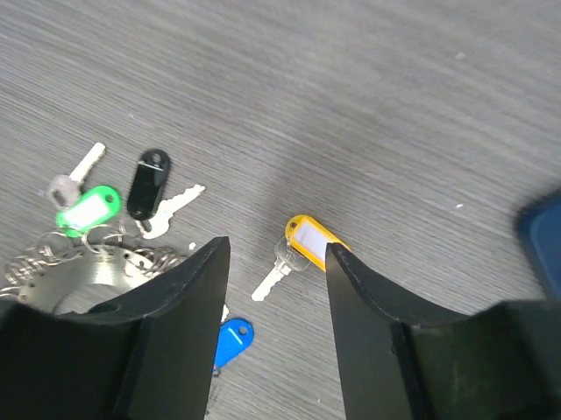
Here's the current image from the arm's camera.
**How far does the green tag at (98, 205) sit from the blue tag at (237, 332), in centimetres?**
12.6

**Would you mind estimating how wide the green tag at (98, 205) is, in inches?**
0.8

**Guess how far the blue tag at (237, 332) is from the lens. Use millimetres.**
226

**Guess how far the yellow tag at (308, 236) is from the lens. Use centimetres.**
21.6

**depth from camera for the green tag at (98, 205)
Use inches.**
9.0

